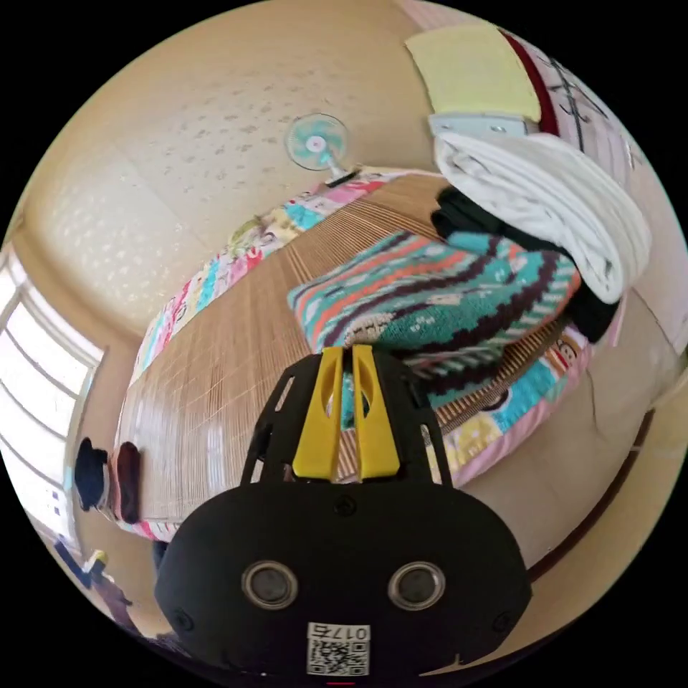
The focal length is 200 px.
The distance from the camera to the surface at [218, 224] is 1197 mm.
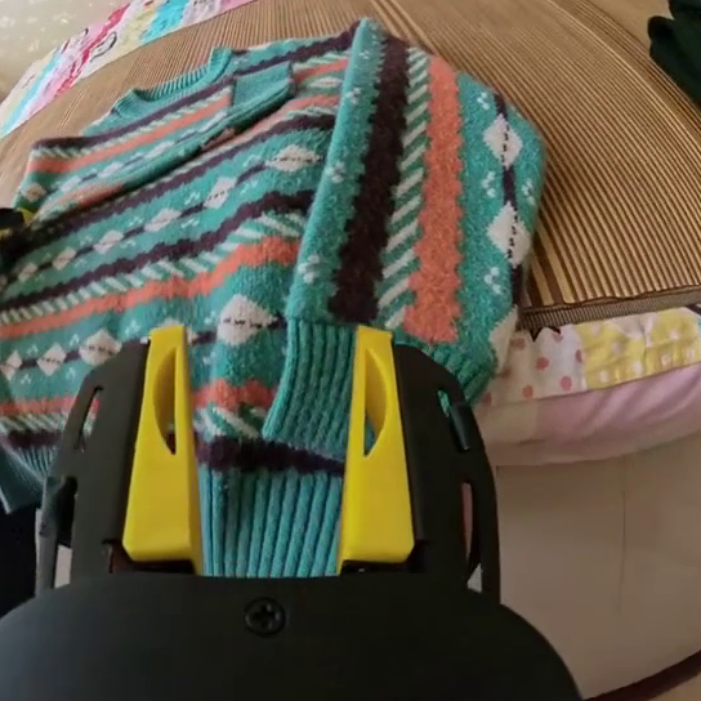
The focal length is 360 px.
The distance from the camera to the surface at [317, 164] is 278 mm.
